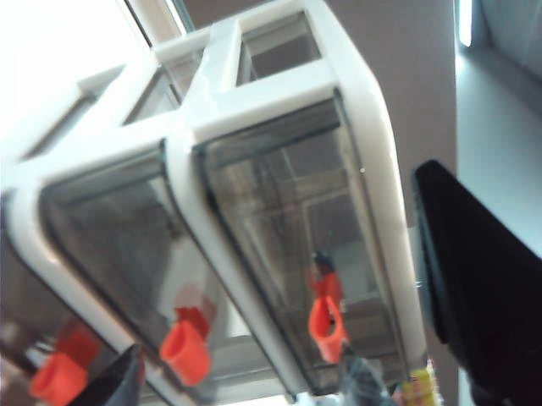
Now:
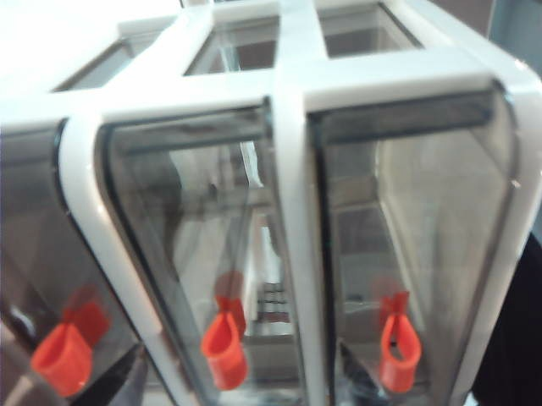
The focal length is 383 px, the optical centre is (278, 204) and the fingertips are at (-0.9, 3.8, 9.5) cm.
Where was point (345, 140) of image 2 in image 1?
[228, 163]
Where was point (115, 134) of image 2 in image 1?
[53, 193]
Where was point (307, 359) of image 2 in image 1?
[268, 350]
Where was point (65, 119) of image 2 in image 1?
[12, 190]
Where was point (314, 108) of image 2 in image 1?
[198, 141]
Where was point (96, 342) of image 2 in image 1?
[89, 364]
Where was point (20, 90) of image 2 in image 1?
out of view
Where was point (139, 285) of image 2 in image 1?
[102, 311]
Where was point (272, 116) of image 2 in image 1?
[165, 155]
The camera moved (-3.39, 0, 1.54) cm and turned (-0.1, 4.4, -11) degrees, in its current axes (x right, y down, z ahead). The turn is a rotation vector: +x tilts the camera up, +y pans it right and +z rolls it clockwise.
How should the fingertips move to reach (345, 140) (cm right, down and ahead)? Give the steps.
Match in image 1: (228, 163)
Lens distortion: small
Without the rotation = (228, 163) rotated by (0.1, -4.4, 11) degrees = (207, 150)
Disparity in x = 207 - 345 = -138 px
Pixels from centre = 207 - 278 = -71 px
Depth = (focal length * move right - pixels from centre * move ahead) / disparity = (383 * (-3.39) - (-71) * 1.54) / (-138) = (-1298.37 - (-109.34)) / (-138) = -1189.03 / (-138) = 8.6 cm
Right of the camera = (x - centre x) * depth / focal length = (345 - 278) * 8.6 / 383 = 1.5 cm
Down from the camera = (y - centre y) * depth / focal length = (140 - 204) * 8.6 / 383 = -1.4 cm
Offset = (right, down, depth) - fingertips = (1.5, -1.4, 8.6) - (-0.9, 3.8, 9.5) = (2.4, -5.2, -0.9) cm
If I closed now, would that point be between the fingertips? no
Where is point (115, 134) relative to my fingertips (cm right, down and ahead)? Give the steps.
Match in image 1: (53, 193)
Lens distortion: small
Without the rotation = (53, 193) rotated by (0.1, -4.4, 11) degrees = (18, 144)
Disparity in x = 18 - 115 = -97 px
Pixels from centre = 18 - 278 = -260 px
Depth = (focal length * move right - pixels from centre * move ahead) / disparity = (383 * (-3.39) - (-260) * 1.54) / (-97) = (-1298.37 - (-400.4)) / (-97) = -897.97 / (-97) = 9.3 cm
Right of the camera = (x - centre x) * depth / focal length = (115 - 278) * 9.3 / 383 = -4.0 cm
Down from the camera = (y - centre y) * depth / focal length = (134 - 204) * 9.3 / 383 = -1.7 cm
Offset = (right, down, depth) - fingertips = (-4.0, -1.7, 9.3) - (-0.9, 3.8, 9.5) = (-3.1, -5.5, -0.2) cm
If I closed now, would that point be between the fingertips? no
